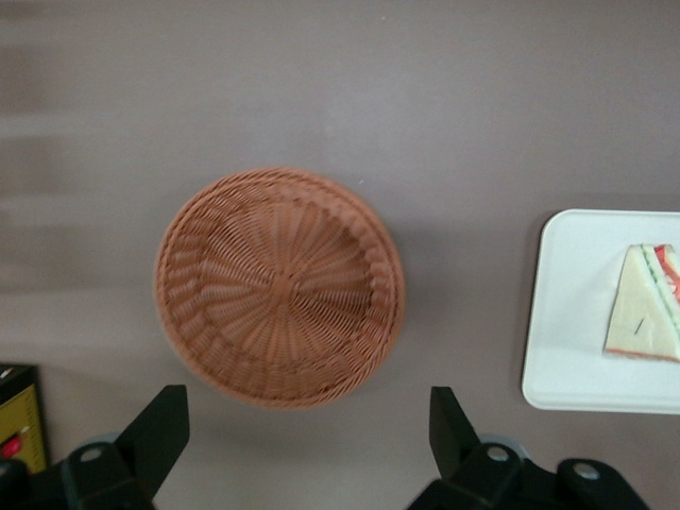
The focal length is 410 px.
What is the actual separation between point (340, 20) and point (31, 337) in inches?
22.80

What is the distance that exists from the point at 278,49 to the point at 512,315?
43.3 cm

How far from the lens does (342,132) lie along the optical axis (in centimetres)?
49.0

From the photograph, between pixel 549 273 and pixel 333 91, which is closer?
pixel 333 91

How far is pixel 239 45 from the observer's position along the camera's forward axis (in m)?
0.474

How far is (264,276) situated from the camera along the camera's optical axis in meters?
0.520

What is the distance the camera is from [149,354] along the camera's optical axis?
0.563m

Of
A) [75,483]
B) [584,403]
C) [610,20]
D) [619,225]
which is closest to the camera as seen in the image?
[75,483]

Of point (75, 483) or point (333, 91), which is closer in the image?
point (75, 483)

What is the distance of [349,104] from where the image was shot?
1.583ft

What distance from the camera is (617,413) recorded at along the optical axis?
1.817ft

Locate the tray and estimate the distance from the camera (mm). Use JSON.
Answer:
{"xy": [563, 319], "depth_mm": 527}

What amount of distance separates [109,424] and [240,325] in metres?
0.260

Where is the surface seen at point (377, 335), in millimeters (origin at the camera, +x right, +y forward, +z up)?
(42, 493, -89)

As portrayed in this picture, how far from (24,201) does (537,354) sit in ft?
2.265

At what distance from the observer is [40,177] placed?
51.7 cm

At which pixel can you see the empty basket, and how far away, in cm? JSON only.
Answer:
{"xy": [279, 287], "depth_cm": 51.9}

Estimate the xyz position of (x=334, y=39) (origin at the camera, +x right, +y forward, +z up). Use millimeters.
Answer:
(-10, 468, 252)

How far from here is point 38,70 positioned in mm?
489
